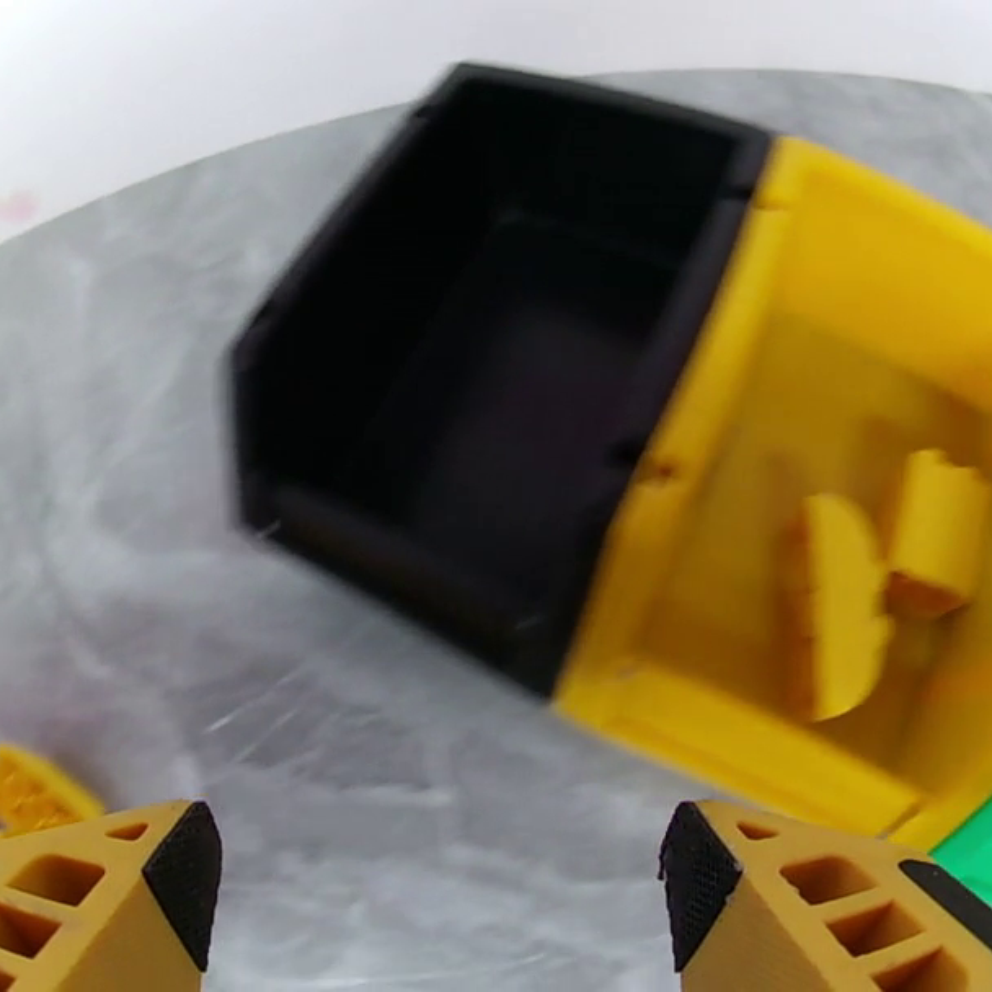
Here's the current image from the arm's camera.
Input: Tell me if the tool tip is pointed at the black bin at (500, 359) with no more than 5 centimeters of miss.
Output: yes
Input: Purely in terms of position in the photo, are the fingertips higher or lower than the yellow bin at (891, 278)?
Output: lower
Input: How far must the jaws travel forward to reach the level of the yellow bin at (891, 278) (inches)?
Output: 5.3 inches
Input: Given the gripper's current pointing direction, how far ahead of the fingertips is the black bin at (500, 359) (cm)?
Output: 19.2 centimeters
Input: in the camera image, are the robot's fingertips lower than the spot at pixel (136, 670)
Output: yes
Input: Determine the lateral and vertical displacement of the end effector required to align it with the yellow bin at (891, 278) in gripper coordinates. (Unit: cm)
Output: 14.8 centimeters right; 6.8 centimeters up
